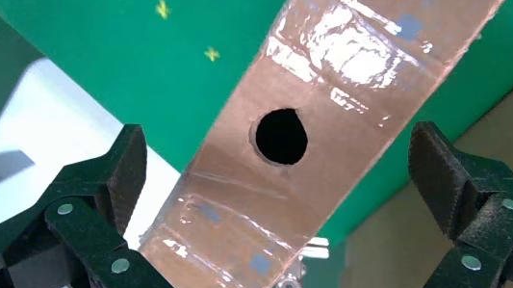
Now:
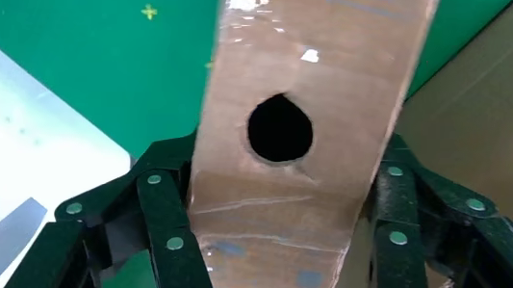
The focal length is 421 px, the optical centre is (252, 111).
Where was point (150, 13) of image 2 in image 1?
[213, 55]
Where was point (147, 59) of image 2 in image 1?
[205, 96]
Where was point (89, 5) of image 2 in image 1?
[155, 47]
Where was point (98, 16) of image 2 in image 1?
[163, 57]
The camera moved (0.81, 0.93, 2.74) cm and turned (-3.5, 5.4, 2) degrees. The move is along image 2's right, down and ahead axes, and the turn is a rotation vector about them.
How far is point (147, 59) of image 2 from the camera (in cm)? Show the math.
Same point in image 1: (205, 96)
Lens distortion: small
With the camera's turn undone = (205, 96) rotated by (3.5, -5.4, -2) degrees = (163, 72)
Parallax in x = 163 - 147 = 16 px
Pixels from centre = 163 - 252 = -89 px
Depth = (focal length * move right - pixels from centre * move ahead) / parallax = (421 * 0.81 - (-89) * 2.74) / 16 = (341.01 - (-243.86)) / 16 = 584.87 / 16 = 36.6 cm
